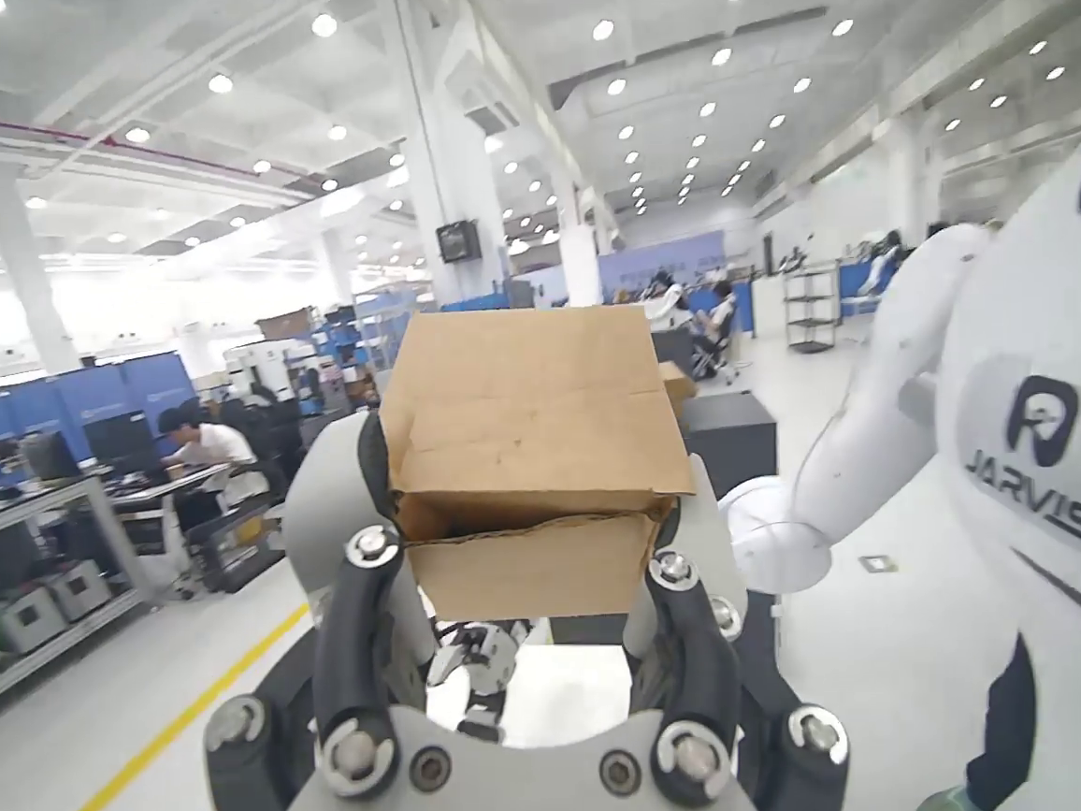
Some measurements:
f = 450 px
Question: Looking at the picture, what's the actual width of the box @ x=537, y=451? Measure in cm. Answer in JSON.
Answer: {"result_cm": 7.3}

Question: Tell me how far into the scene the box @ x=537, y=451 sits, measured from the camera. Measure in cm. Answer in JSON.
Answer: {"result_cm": 11.1}

